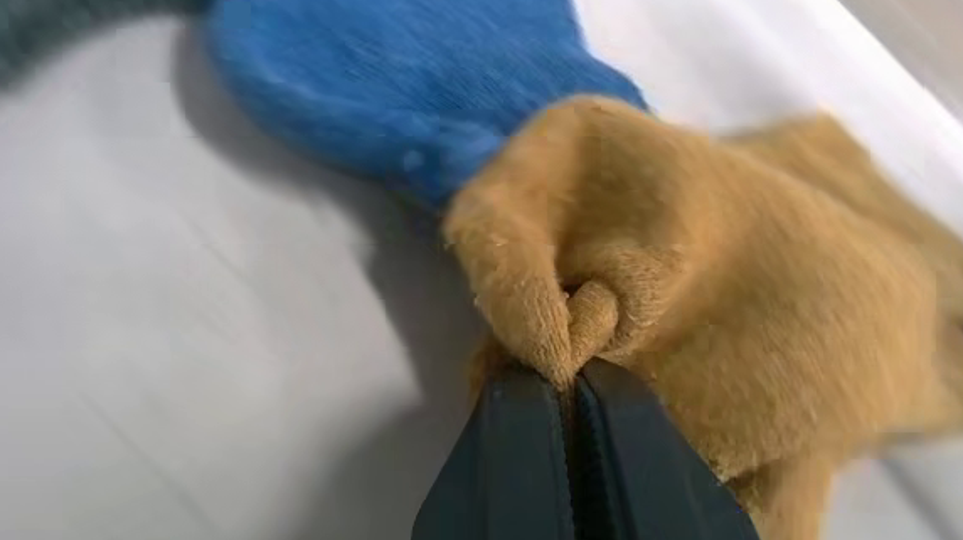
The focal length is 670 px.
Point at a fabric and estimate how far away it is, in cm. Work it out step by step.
Pixel: (793, 308)
Edge pixels: (527, 127), (864, 449)
Apparent span = √((864 - 527)² + (449 - 127)²) = 466 px
Physical span ≈ 7.9 cm
Depth = focal length · physical span / apparent span = 670 · 7.9 / 466 = 11.4 cm
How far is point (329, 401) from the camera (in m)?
0.096
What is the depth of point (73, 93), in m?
0.105
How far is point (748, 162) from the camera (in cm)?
11.6
